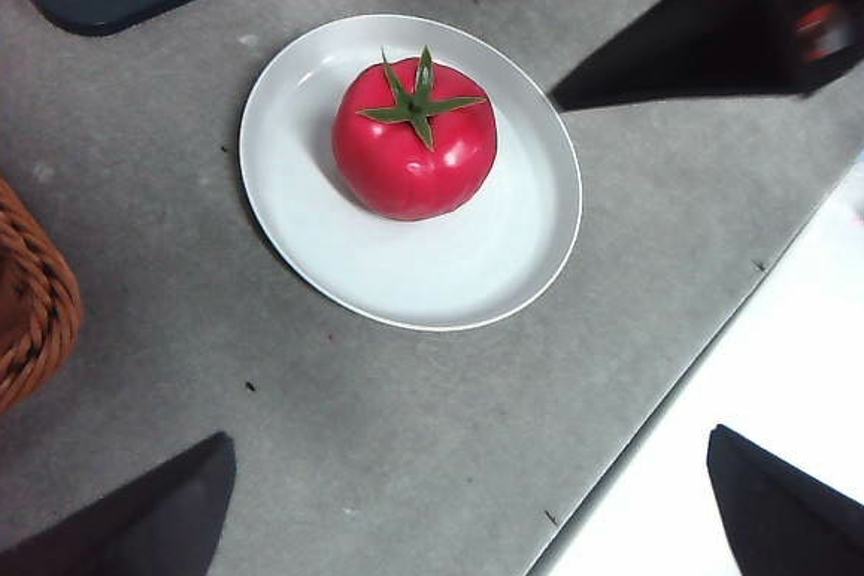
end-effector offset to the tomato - 0.03 metres left, 0.03 metres up, 0.21 metres forward.
